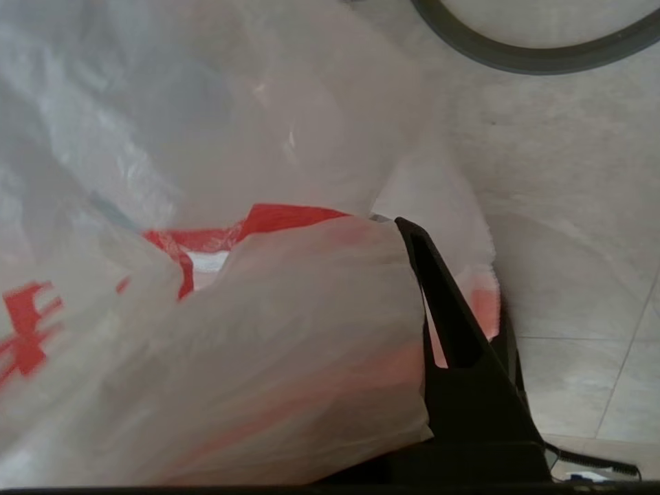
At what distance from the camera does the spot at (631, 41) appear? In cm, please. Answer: about 32.5 centimeters
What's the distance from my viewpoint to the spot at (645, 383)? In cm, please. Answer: about 72.1 centimeters
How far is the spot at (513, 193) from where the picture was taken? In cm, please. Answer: about 48.2 centimeters
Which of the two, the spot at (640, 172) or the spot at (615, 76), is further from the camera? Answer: the spot at (640, 172)
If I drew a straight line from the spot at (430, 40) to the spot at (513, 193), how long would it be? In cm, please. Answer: about 20.3 centimeters
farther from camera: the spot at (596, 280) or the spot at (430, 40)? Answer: the spot at (596, 280)
